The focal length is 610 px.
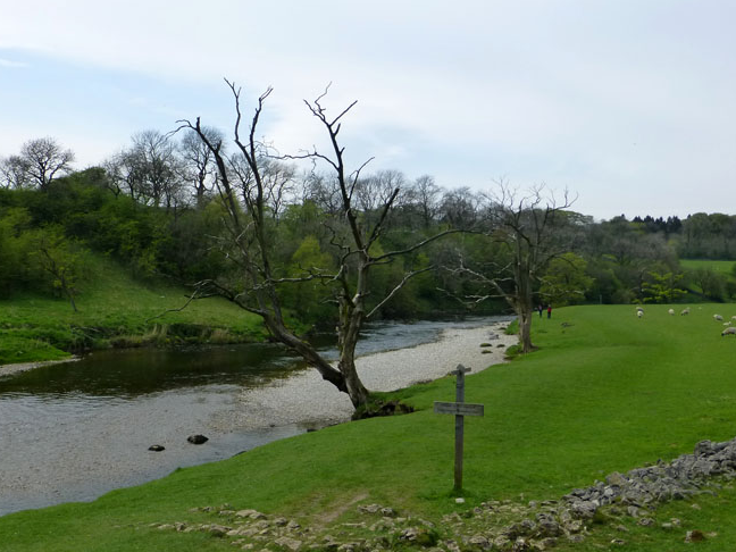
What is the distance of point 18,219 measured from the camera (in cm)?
6788

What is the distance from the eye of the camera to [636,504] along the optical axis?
431 inches

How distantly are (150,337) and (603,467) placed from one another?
44377 millimetres

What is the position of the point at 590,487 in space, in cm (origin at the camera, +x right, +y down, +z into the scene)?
(447, 427, 1226)

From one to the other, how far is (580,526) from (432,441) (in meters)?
7.82

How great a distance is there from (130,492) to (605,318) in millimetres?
54509

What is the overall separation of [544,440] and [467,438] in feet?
7.37

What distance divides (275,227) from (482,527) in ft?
208

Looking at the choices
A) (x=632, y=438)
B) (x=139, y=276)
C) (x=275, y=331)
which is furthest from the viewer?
(x=139, y=276)

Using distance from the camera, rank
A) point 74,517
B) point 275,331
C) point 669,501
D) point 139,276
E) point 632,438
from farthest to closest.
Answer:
point 139,276
point 275,331
point 632,438
point 74,517
point 669,501

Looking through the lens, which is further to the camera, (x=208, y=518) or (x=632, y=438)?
(x=632, y=438)

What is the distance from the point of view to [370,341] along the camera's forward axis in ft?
186

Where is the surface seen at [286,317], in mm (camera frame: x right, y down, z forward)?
(-9018, 4625, 67659)

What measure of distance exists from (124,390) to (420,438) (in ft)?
67.4

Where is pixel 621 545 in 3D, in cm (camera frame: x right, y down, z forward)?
(400, 426, 960)

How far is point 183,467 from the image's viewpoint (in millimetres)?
19770

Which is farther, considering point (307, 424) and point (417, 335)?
point (417, 335)

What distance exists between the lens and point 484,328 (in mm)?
69665

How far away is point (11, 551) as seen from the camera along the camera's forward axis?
11.2 meters

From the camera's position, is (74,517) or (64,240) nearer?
(74,517)

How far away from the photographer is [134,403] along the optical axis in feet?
95.9

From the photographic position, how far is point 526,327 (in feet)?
140

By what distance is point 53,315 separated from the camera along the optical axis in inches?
2083
